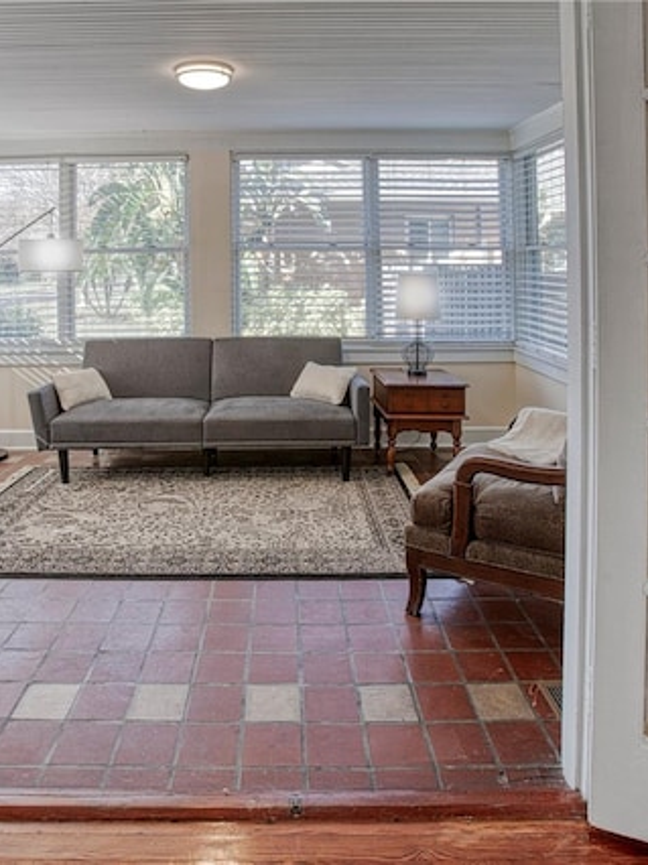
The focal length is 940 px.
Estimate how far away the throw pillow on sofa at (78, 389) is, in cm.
625.0
